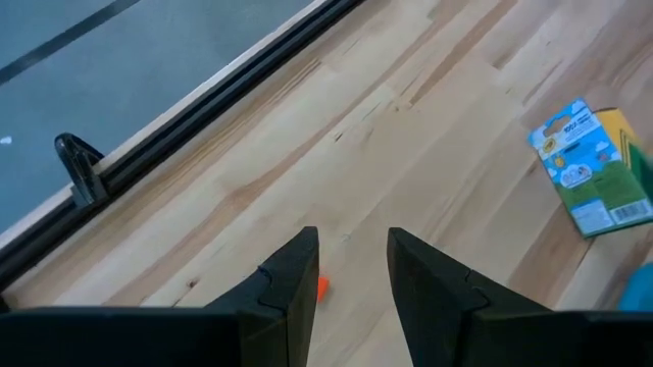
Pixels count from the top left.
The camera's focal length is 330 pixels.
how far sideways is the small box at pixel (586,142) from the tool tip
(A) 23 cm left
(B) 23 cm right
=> B
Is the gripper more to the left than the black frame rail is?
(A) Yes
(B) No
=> B
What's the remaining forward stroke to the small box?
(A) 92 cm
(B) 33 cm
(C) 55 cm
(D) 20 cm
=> D
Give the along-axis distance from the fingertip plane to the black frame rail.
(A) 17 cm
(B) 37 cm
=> A
